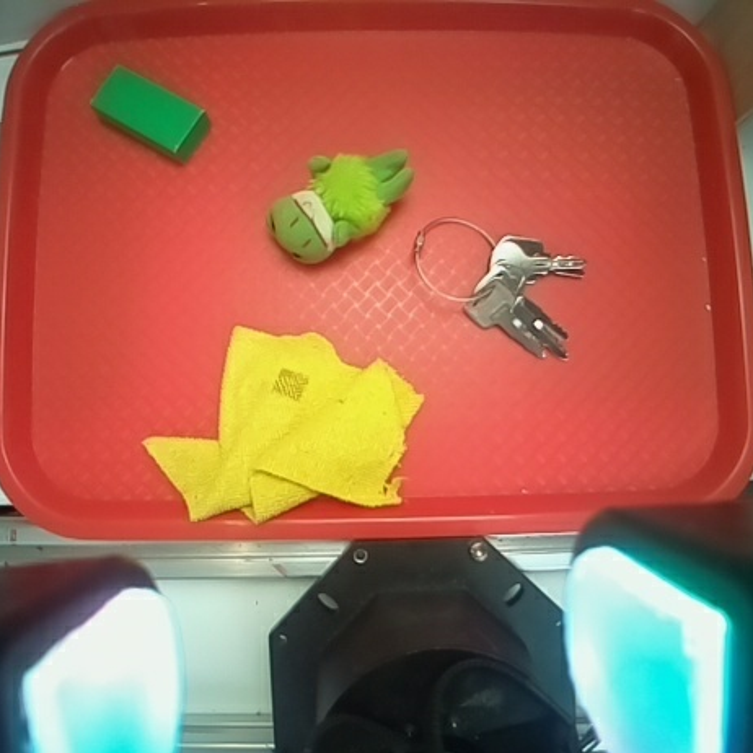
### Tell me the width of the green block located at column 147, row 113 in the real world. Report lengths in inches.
1.3

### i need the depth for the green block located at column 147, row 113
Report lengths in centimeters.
27.8

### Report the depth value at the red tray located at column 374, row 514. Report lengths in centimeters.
26.3

